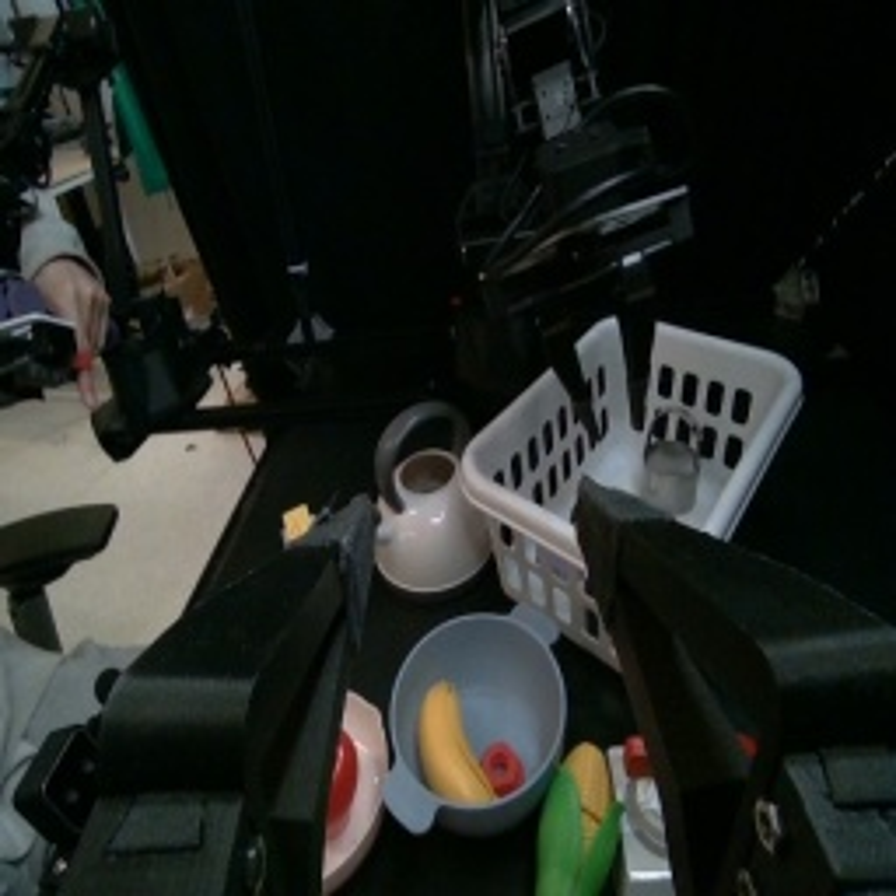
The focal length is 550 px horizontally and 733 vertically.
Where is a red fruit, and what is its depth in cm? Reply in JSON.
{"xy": [344, 785], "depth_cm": 36.9}
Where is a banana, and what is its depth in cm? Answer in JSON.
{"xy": [453, 771], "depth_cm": 36.7}
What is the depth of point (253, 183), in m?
0.784
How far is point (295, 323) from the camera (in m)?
0.872
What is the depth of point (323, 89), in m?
0.713
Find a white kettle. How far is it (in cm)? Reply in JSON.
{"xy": [432, 540], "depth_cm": 50.3}
